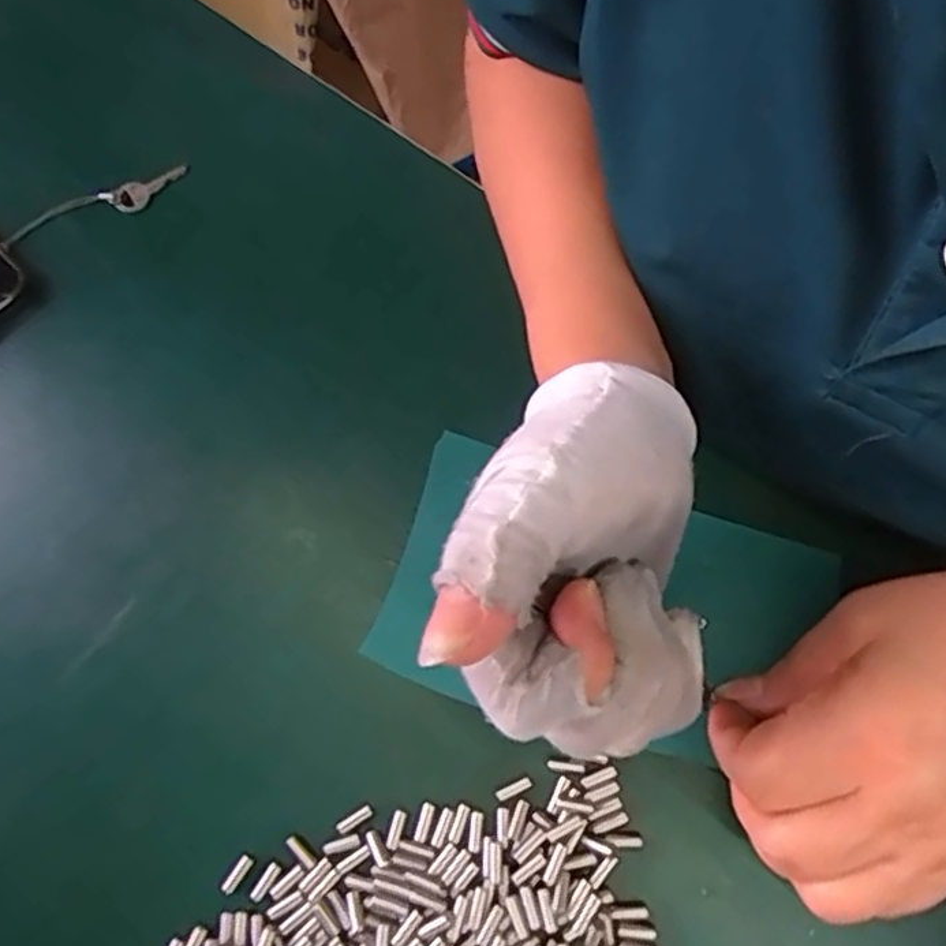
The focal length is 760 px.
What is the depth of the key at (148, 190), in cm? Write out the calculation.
Opposite edges: (109, 205), (188, 167)
Actual size ~ 4.6 cm
Size in the image = sqrt((188 - 109)**2 + (205 - 167)**2) = 88 px
Depth = focal length * actual size / size in the image = 760 * 4.6 / 88 = 39.7 cm
